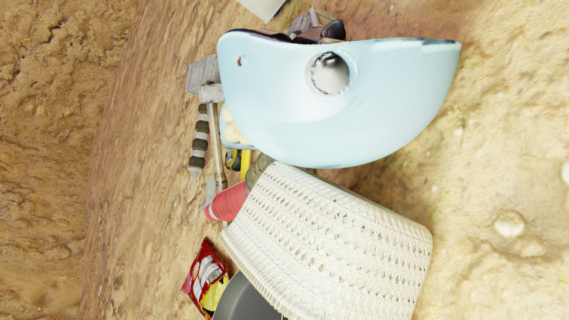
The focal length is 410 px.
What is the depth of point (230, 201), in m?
0.72
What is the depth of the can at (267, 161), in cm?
65.6
